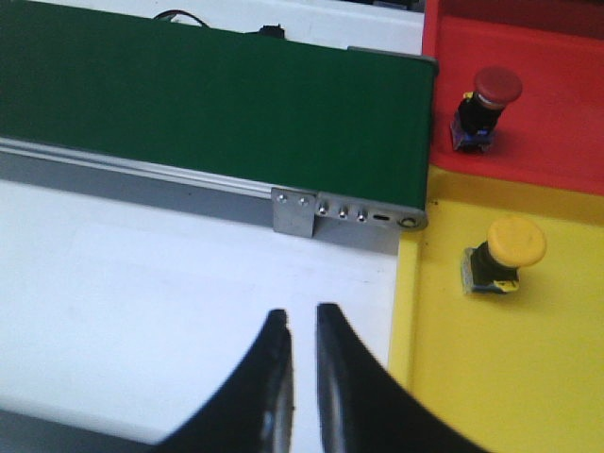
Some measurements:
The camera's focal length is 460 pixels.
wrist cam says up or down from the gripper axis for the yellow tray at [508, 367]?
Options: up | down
down
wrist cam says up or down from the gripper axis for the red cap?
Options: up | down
up
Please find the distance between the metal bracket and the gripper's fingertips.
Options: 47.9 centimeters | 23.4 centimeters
23.4 centimeters
